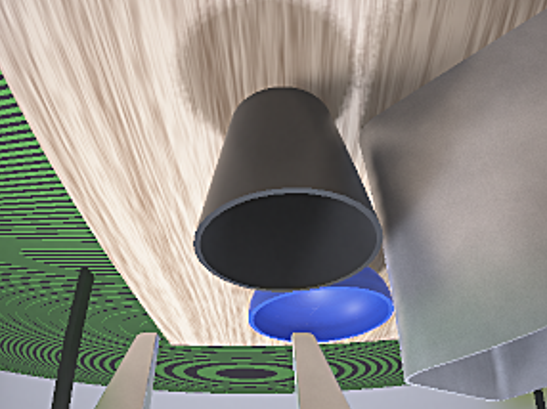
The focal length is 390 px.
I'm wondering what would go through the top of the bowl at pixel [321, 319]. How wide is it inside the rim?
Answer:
12.7 cm
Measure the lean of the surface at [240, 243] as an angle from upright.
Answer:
9°
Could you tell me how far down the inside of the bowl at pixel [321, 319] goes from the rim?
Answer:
5.0 cm
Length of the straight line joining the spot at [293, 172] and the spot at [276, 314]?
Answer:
27.2 cm
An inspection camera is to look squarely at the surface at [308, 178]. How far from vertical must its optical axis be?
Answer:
82°
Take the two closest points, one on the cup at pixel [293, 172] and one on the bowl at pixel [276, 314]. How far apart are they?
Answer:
7.6 cm
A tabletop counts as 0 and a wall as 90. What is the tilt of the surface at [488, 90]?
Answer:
90°
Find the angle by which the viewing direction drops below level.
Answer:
39°
